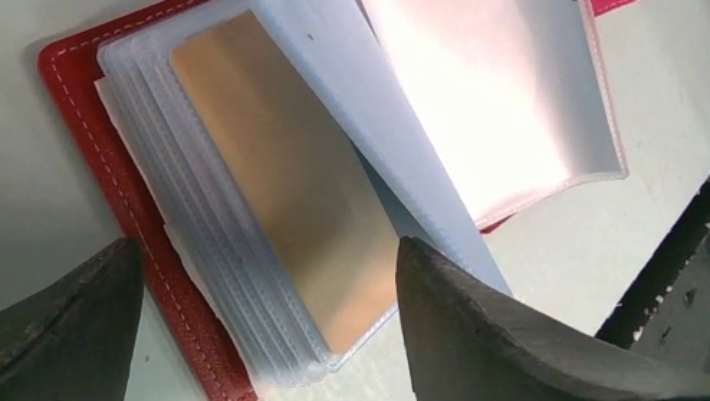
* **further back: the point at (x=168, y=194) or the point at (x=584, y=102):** point at (x=584, y=102)
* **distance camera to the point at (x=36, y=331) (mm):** 84
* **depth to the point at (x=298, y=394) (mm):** 176
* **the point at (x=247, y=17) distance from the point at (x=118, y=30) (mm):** 32
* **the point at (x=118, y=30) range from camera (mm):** 143
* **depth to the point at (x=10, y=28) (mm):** 131
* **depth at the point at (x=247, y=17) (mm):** 141
